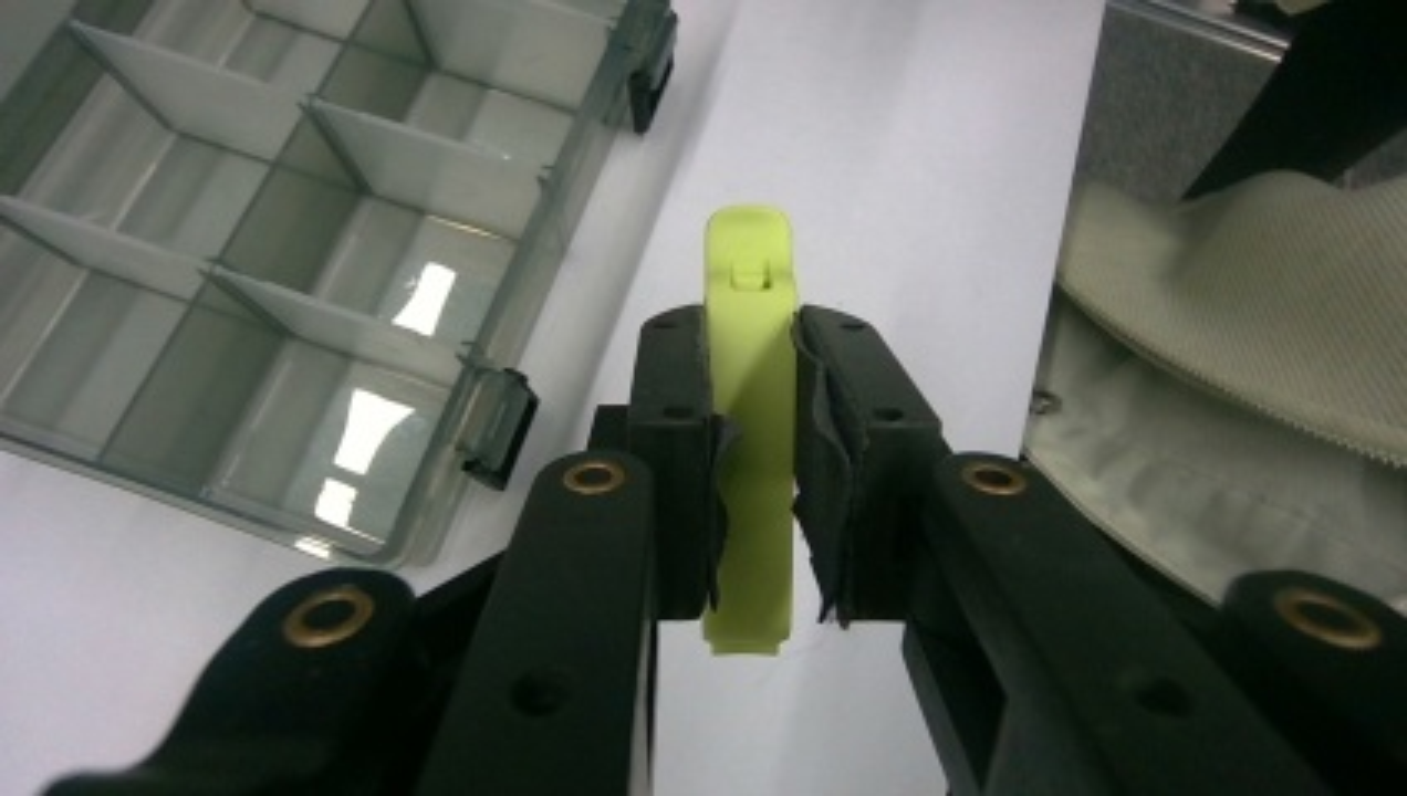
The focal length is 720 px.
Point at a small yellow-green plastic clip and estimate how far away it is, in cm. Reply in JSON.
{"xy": [748, 412], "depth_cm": 9.7}
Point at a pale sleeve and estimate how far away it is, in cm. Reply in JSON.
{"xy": [1229, 363], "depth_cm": 23.2}
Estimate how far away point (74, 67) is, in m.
0.185
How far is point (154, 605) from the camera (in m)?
0.180
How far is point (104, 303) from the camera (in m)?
0.201
